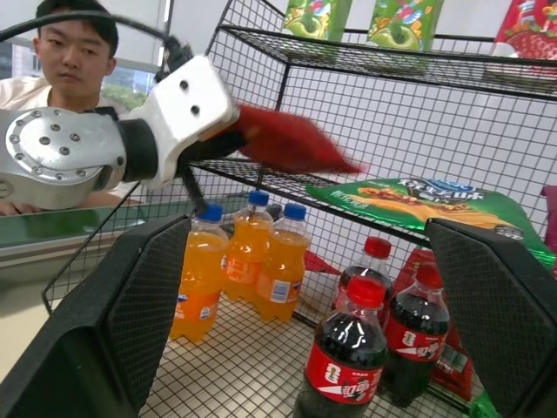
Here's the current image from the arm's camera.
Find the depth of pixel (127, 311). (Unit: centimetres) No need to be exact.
6
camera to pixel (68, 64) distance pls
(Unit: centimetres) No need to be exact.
72
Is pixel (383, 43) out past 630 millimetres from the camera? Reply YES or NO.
NO
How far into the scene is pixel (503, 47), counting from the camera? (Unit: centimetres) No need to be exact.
32
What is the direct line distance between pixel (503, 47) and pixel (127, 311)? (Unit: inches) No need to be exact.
15
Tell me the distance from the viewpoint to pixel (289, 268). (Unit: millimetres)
453
